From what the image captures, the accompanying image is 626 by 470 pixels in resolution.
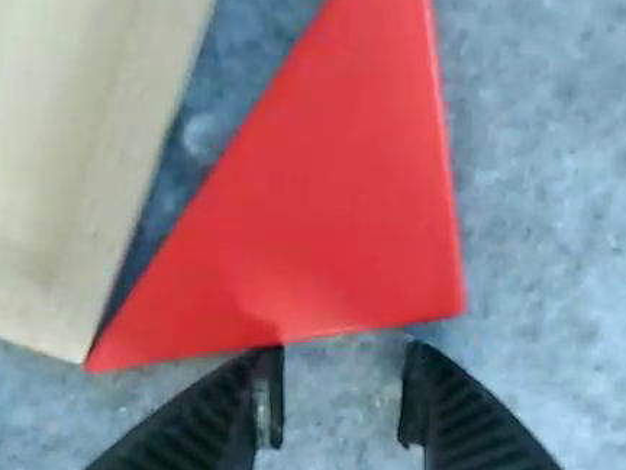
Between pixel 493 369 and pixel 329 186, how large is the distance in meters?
0.050

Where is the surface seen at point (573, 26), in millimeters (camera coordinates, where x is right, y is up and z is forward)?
(43, 34, 107)

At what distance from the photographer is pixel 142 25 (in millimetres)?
107

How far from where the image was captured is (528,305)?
0.394ft

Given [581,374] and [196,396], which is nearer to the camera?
[196,396]

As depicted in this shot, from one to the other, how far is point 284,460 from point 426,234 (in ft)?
0.180

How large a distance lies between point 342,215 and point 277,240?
0.038 ft

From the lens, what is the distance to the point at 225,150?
111 mm

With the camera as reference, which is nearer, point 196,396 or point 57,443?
point 196,396

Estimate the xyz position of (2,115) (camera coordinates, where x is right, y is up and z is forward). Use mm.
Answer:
(-52, 20, 111)

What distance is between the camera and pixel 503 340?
0.401 feet

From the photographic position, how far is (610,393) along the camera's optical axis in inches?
4.92

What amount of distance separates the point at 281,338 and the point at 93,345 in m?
0.034

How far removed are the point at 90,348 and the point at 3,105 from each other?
0.044m

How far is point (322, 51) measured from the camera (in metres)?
0.104

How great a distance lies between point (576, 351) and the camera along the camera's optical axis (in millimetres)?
123

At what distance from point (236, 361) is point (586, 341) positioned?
6.5 centimetres

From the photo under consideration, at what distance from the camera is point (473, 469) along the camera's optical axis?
0.091 meters

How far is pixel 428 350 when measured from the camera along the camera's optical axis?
119 millimetres

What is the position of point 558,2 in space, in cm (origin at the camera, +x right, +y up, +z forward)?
(4.0, 3.8, 10.6)
